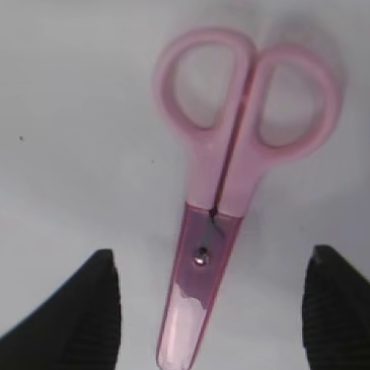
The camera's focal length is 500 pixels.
the pink plastic scissors at pixel (226, 177) along-axis distance ahead of gripper: 38 millimetres
side shift to align with the pink plastic scissors at pixel (226, 177): right: 6 millimetres
